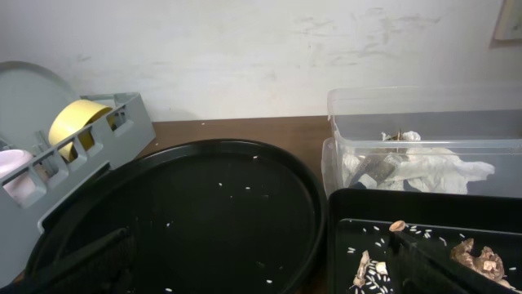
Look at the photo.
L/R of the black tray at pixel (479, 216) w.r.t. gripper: right
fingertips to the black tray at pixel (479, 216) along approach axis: 15.7 centimetres
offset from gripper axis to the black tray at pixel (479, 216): right 23.8 centimetres; down 11.6 centimetres
